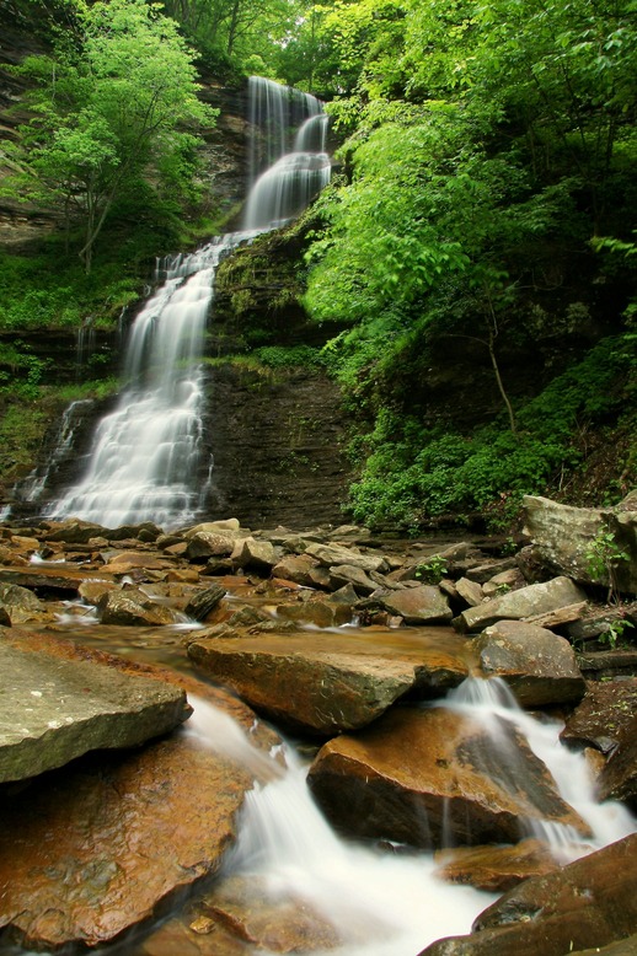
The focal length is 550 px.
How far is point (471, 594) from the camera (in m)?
5.44
